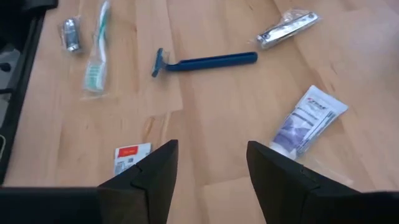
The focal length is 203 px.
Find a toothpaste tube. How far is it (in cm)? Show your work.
Position in the image: (306, 121)
Edge pixels: (291, 112), (319, 134)
Span in pixels = √((319 - 291)² + (134 - 112)²) = 36 px
Physical span ≈ 2.9 cm
Depth = focal length × physical span / span in pixels = 203 × 2.9 / 36 = 16.4 cm
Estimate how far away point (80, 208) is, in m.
0.034
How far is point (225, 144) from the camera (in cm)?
18.8
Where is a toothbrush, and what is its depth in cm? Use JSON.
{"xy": [97, 52], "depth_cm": 26.2}
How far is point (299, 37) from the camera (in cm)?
22.8
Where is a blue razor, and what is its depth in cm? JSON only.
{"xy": [205, 61], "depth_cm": 22.3}
